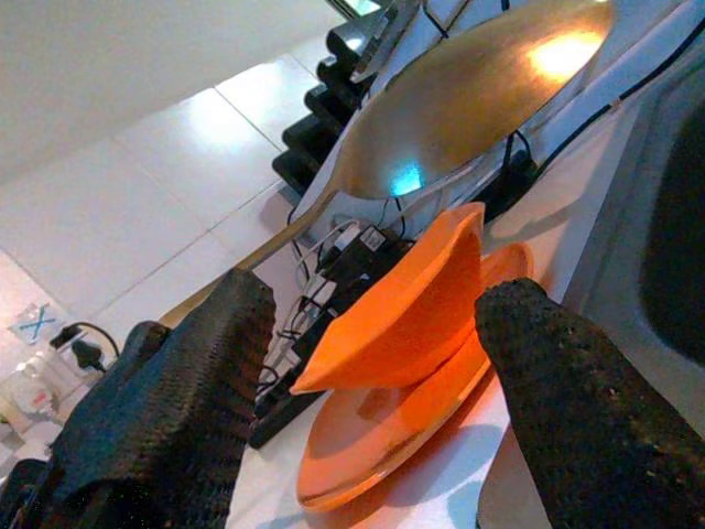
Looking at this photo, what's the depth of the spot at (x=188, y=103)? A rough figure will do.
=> 40 inches
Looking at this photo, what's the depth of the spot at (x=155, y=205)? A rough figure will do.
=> 35 inches
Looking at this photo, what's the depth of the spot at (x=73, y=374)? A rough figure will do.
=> 28 inches
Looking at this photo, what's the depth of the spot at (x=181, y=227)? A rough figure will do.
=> 35 inches
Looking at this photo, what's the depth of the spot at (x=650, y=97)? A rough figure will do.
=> 15 inches
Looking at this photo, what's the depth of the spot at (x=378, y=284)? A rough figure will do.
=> 17 inches
